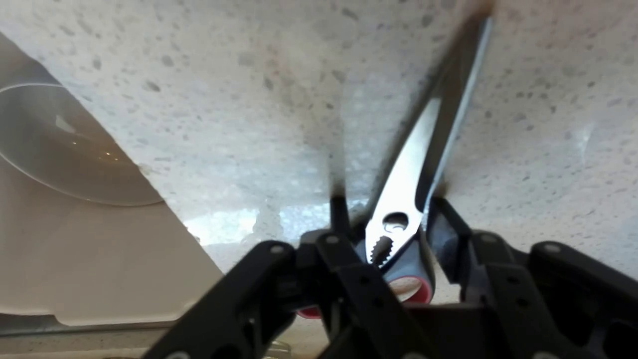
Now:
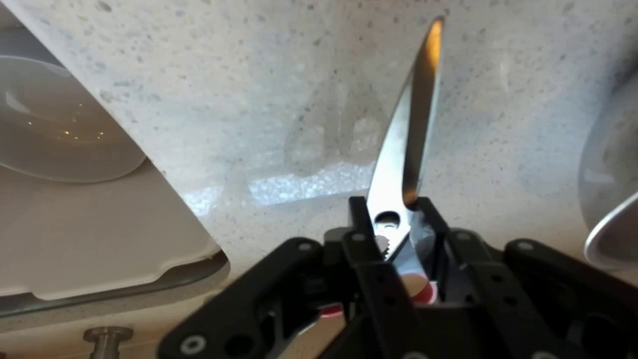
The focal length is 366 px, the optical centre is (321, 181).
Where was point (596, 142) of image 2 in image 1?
out of view
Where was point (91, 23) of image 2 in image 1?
[136, 102]
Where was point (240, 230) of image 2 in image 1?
hidden
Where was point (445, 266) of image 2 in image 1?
on the gripper
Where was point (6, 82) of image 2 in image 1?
[55, 103]
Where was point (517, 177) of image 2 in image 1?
hidden
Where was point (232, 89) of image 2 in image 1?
[284, 170]
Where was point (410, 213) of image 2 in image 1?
moved
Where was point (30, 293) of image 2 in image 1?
[52, 316]
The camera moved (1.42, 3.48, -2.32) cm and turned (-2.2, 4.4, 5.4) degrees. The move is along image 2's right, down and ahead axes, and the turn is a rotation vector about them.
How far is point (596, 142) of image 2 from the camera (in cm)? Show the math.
Same point in image 1: out of view, so can't triangulate
Depth by eye ≈ 18.5 cm
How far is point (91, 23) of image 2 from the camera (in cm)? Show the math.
Same point in image 1: (136, 102)
Lens distortion: small
Without the rotation = (136, 102) rotated by (2.2, -4.4, -5.4) degrees = (90, 103)
Parallax in y = 103 - 23 = 80 px
Pixels from centre = 103 - 181 = -78 px
Depth = (focal length · move down - pixels from centre · move ahead) / parallax = (366 · 3.48 - (-78) · (-2.32)) / 80 = (1273.68 - 180.96) / 80 = 1092.72 / 80 = 13.7 cm
